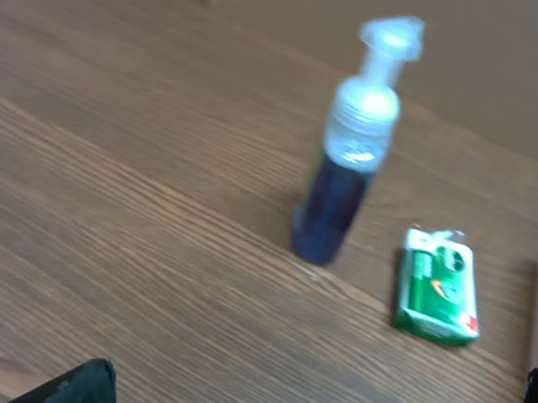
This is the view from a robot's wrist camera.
<question>If you crop this photo a little at a time from the top edge, which of the bottle at pixel (364,115) or the green-and-white Dettol pack gets cut off first?</question>
<answer>the bottle</answer>
<question>For a loop over y counting down from height-1 in top-left-origin pixel coordinates, which is reached first, the bottle at pixel (364,115) or the green-and-white Dettol pack?</question>
<answer>the green-and-white Dettol pack</answer>
